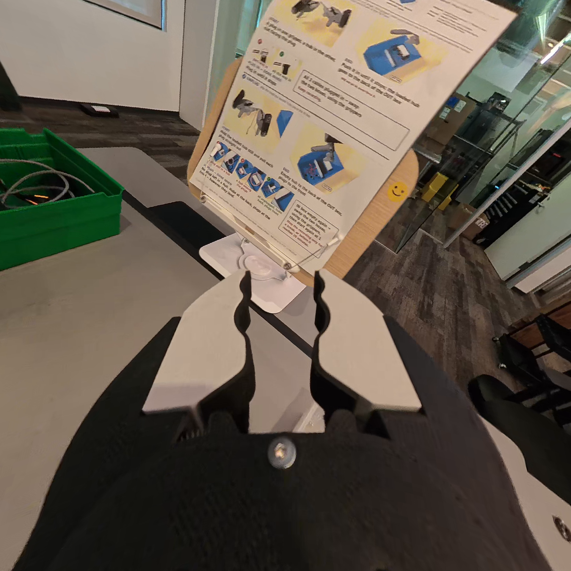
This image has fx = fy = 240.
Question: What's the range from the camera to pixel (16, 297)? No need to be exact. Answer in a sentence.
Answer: The estimated depth of pixel (16, 297) from the camera is 33 centimeters.

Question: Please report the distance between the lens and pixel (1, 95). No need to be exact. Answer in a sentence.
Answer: From the viewpoint of this photo, pixel (1, 95) is 186 centimeters away.

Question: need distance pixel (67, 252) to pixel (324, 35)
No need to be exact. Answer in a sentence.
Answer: Measured in 3D, the distance from pixel (67, 252) to pixel (324, 35) is 52 centimeters.

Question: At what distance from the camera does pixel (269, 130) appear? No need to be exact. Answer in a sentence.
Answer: Seen from the camera, pixel (269, 130) lies at a depth of 36 centimeters.

